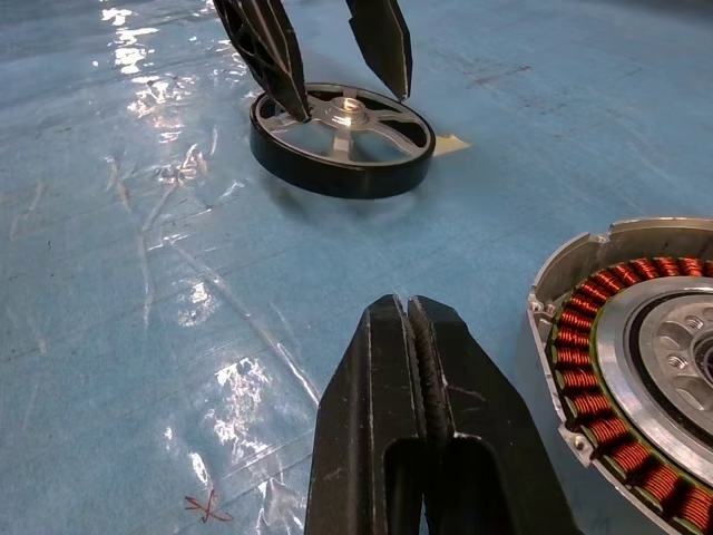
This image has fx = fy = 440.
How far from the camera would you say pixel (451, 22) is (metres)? ~0.385 metres
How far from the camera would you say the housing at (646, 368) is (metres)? ~0.103 metres
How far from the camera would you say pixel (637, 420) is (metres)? ~0.096 metres
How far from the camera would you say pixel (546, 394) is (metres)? ~0.105 metres
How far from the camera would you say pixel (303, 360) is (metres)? ~0.137 metres
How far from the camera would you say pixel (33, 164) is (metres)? ~0.233 metres
